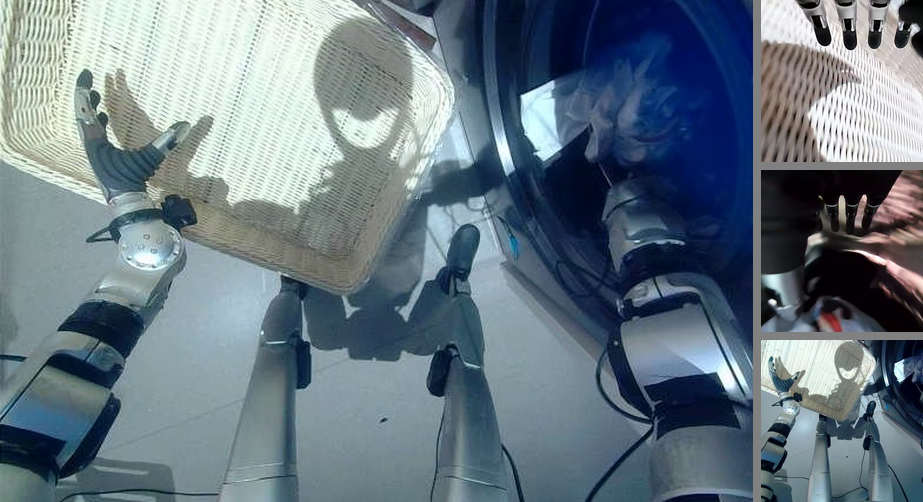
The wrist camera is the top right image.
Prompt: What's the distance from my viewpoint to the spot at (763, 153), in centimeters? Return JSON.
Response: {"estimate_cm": 8.6}

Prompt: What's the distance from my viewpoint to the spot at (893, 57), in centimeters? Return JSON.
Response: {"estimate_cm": 24.8}

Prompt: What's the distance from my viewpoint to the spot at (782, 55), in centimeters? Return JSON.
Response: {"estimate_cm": 12.8}

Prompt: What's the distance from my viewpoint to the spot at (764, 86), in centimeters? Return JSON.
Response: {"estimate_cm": 10.6}

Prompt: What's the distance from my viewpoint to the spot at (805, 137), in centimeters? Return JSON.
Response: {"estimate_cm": 10.4}

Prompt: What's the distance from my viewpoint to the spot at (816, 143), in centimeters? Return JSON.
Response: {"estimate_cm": 10.7}

